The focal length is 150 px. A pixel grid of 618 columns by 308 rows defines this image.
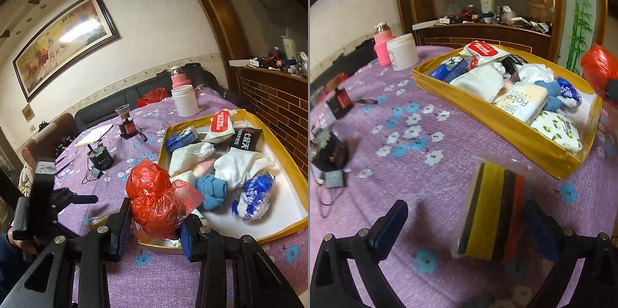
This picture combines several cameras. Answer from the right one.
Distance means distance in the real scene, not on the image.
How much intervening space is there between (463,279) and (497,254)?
37 millimetres

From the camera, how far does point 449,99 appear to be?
0.677 feet

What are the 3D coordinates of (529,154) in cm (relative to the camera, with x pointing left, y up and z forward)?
(-7.1, 0.0, 14.7)

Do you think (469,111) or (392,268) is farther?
(469,111)

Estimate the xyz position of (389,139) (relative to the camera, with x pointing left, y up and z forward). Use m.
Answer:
(0.105, 0.021, 0.186)

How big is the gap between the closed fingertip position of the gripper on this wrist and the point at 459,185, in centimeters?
1.5

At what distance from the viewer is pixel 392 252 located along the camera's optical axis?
101 mm

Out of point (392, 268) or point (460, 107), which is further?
point (460, 107)

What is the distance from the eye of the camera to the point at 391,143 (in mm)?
181

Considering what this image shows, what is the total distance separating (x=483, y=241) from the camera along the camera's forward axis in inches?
3.82

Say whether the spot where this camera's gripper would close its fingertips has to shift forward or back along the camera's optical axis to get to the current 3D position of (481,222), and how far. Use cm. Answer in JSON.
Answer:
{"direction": "back", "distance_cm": 2.5}

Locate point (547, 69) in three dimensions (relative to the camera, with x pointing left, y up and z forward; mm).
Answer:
(-158, 163, 210)

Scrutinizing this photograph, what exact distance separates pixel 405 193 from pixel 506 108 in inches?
5.53

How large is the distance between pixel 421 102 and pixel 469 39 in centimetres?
91.2

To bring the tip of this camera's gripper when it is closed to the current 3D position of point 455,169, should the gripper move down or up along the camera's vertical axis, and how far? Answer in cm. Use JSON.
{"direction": "up", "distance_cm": 2.3}

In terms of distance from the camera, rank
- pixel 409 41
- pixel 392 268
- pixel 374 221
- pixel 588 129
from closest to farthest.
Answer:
pixel 392 268
pixel 374 221
pixel 588 129
pixel 409 41

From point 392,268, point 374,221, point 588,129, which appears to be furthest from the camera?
point 588,129

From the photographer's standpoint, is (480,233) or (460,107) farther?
(460,107)

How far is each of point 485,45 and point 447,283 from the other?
383mm

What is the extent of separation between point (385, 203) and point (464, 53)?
12.80 inches

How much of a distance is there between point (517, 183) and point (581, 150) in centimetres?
9.3

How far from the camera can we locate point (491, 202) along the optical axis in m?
0.112

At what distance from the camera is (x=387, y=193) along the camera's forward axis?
5.46 inches

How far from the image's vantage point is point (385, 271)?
0.088 meters

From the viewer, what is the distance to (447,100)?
21.4 centimetres

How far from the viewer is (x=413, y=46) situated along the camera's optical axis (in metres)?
0.324

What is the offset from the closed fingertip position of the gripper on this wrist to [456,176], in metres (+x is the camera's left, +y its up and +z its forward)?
(0.009, 0.017, 0.018)
